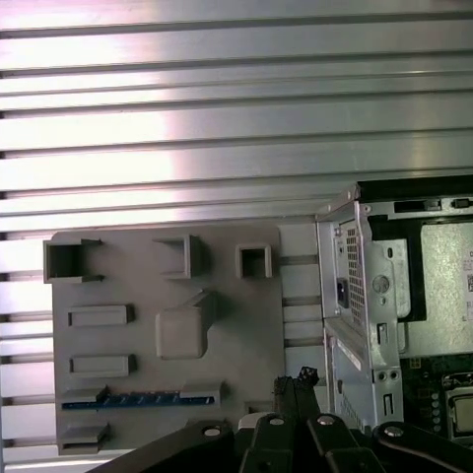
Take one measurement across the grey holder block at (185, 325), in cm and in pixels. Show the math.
Actual size ≈ 3.3 cm
Opposite edges: (156, 325), (210, 325)
Size in the image = 210 - 156 = 54 px
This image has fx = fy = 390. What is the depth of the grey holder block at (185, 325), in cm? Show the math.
Depth = focal length * actual size / size in the image = 390 * 3.3 / 54 = 23.8 cm
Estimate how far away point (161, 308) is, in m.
0.370
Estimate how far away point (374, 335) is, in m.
0.210
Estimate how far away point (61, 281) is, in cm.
33.3
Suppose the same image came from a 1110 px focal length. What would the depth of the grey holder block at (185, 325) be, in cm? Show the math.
Depth = focal length * actual size / size in the image = 1110 * 3.3 / 54 = 67.8 cm
